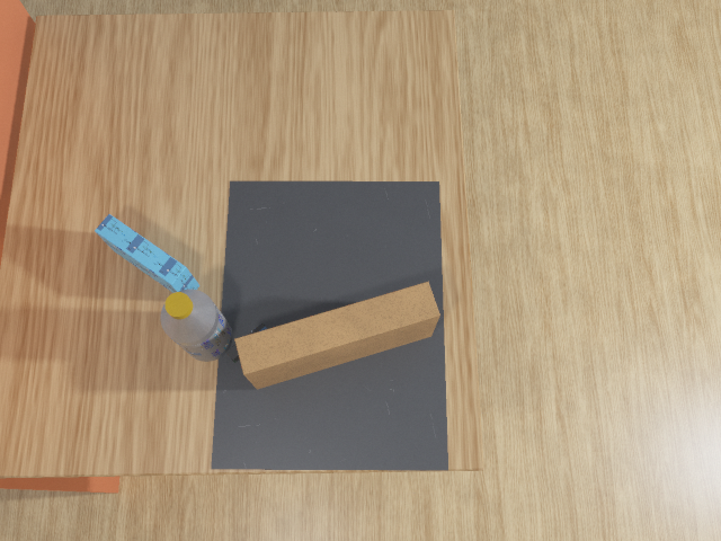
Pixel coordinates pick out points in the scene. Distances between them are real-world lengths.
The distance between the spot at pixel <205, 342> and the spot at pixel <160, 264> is 13.0 cm.
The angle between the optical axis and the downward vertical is 18 degrees.
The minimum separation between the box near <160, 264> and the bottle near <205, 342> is 2.7 cm.
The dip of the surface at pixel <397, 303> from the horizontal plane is 0 degrees.
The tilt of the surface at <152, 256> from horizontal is 0 degrees.
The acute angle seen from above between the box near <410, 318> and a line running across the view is 17 degrees.
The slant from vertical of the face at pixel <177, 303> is 90 degrees.
